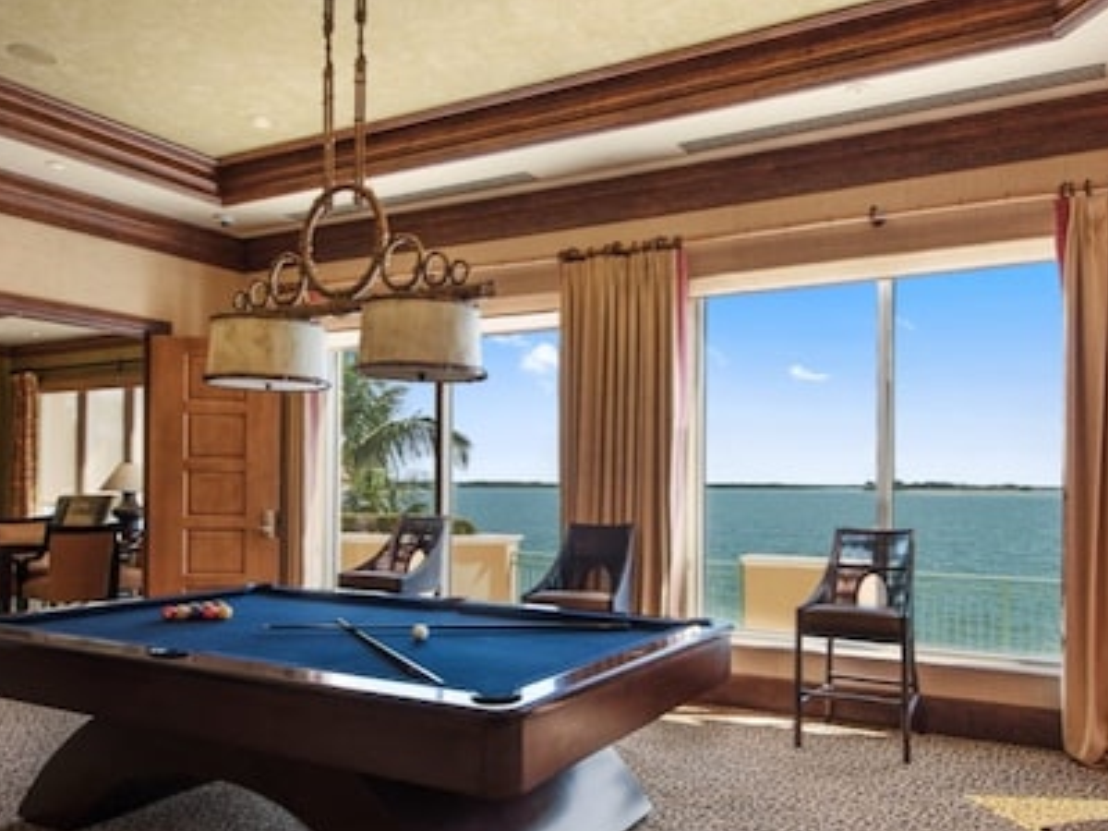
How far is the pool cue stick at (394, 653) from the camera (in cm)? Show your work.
Edges: (336, 621), (442, 687)
Actual size ≈ 38.0 cm
Apparent size = √((442 − 336)² + (687 − 621)²) = 125 px
Focal length ≈ 930 px
Depth = focal length × actual size / apparent size = 930 × 38.0 / 125 = 282.7 cm
